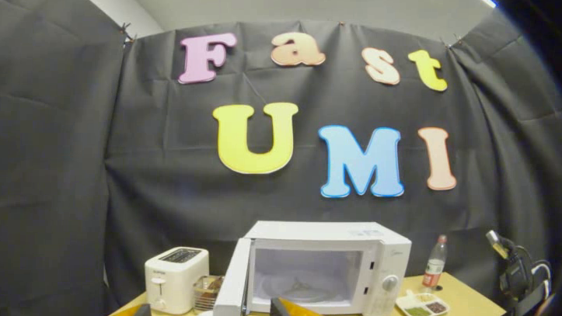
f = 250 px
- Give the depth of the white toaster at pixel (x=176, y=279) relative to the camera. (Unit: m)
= 0.53
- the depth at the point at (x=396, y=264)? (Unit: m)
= 0.54
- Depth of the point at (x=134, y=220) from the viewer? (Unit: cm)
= 90
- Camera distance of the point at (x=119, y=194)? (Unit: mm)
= 907
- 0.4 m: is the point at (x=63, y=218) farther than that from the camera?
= Yes
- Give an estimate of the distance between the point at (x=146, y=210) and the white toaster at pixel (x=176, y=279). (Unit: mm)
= 508
